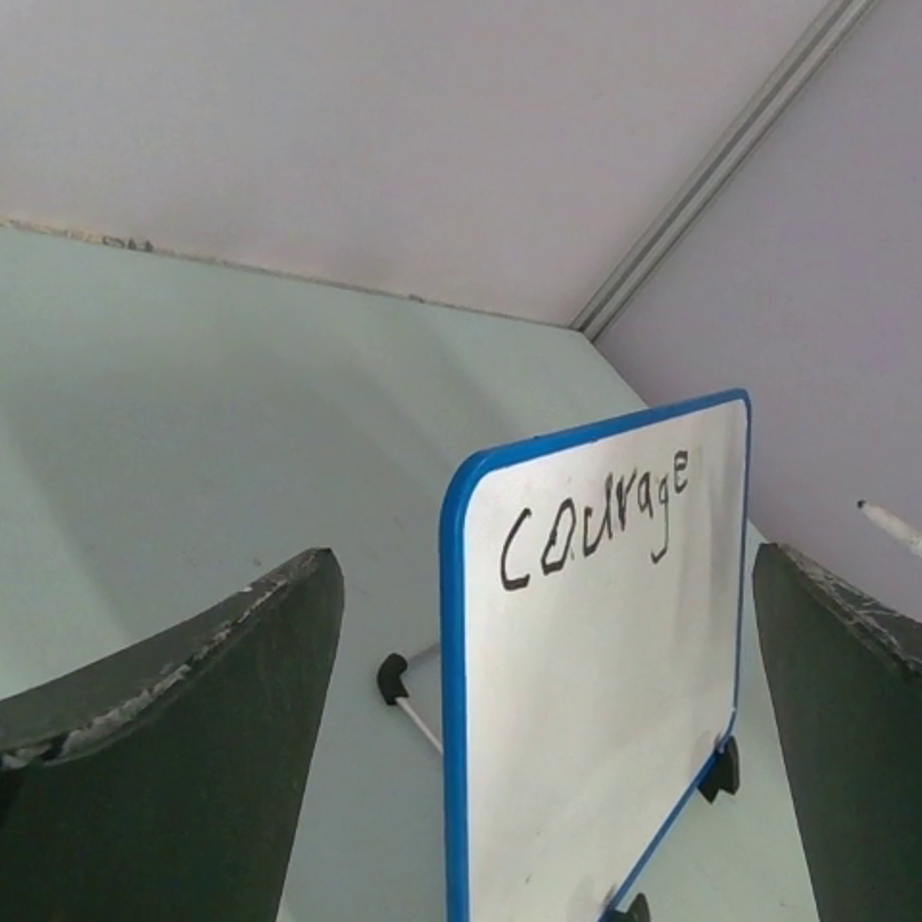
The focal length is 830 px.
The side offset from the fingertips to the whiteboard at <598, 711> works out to 0.018 m right.
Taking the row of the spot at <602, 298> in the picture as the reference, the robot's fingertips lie below it.
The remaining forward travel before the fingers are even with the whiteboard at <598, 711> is 0.050 m.
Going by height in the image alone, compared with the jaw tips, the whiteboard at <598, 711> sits lower.
